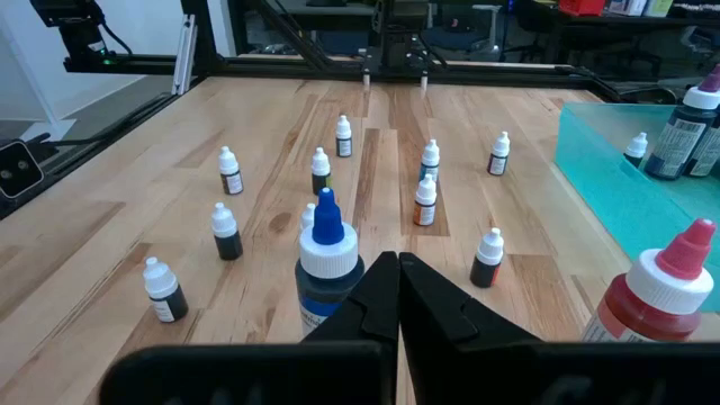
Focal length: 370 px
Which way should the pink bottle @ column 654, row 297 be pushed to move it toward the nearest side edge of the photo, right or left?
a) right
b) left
a
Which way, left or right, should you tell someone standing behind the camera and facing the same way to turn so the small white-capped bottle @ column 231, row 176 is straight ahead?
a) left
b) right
a
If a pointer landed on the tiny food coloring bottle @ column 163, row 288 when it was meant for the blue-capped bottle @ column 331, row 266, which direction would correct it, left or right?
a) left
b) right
b
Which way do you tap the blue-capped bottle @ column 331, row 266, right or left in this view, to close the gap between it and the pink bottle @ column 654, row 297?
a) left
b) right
b
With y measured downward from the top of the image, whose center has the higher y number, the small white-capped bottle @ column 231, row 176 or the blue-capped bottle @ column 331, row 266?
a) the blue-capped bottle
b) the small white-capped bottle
a
